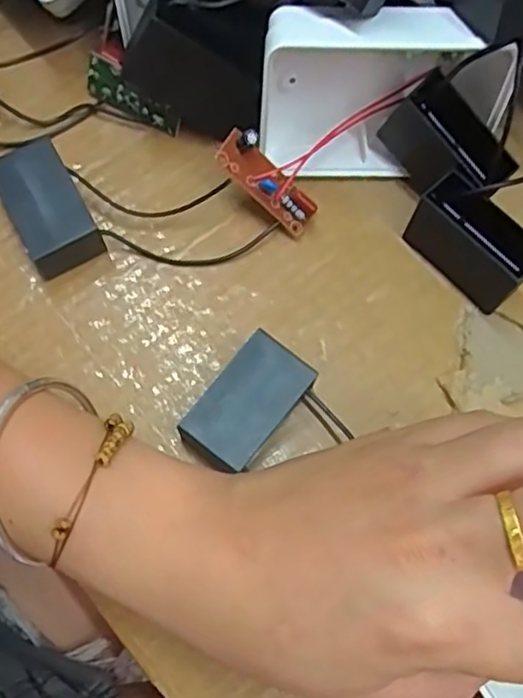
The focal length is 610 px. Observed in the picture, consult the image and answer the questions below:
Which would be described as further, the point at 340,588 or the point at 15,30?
the point at 15,30

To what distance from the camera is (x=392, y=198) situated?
10.72 inches

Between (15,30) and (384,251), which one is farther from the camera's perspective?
(15,30)

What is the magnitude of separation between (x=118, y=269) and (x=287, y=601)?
154 mm

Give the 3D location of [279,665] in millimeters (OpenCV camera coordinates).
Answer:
(5, 85, 155)

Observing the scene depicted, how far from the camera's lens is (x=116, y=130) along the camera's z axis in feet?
0.913

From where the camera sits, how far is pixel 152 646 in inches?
7.98

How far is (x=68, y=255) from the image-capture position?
25.2 cm

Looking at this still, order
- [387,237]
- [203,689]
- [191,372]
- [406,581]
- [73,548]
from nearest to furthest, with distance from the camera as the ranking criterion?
[406,581] < [73,548] < [203,689] < [191,372] < [387,237]

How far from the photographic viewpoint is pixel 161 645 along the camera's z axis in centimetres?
20.3

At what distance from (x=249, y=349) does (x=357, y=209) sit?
3.31 inches

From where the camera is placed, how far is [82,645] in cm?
38.2

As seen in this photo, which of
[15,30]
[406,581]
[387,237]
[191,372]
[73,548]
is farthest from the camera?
[15,30]

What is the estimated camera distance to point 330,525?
0.529 feet

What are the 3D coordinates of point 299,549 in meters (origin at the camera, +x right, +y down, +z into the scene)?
(0.010, 0.054, 0.160)

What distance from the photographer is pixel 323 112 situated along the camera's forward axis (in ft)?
0.875

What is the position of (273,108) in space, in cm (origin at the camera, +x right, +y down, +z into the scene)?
(0.4, -9.4, 26.4)

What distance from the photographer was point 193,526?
0.174 metres

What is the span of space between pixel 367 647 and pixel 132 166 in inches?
8.37

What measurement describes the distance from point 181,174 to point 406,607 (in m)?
0.198

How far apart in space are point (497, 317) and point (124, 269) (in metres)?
0.150

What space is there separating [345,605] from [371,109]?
19.5cm

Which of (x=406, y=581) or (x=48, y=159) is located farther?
(x=48, y=159)
